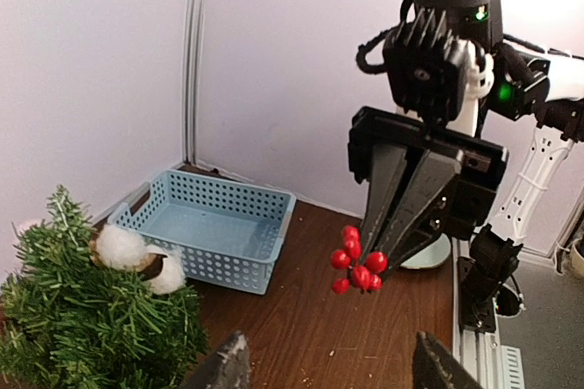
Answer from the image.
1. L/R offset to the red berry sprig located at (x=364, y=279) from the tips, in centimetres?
Right: 1.5 cm.
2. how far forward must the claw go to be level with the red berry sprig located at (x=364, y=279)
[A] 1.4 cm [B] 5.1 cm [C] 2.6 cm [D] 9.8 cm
B
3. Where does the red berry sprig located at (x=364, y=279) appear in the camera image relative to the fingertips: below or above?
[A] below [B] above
B
